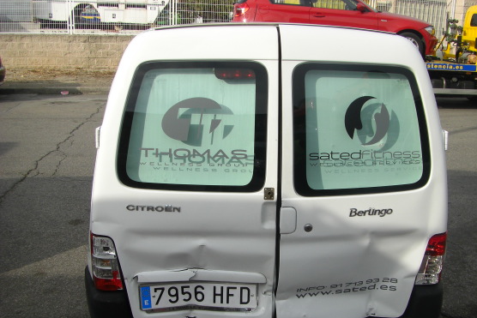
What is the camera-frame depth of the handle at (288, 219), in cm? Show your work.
Opposite edges: (288, 207), (288, 234)
True size parallel to the image plane ~ 11.8 cm
Size in the image = 234 - 207 = 27 px
Focal length ~ 600 px
Depth = focal length * true size / size in the image = 600 * 11.8 / 27 = 262.2 cm
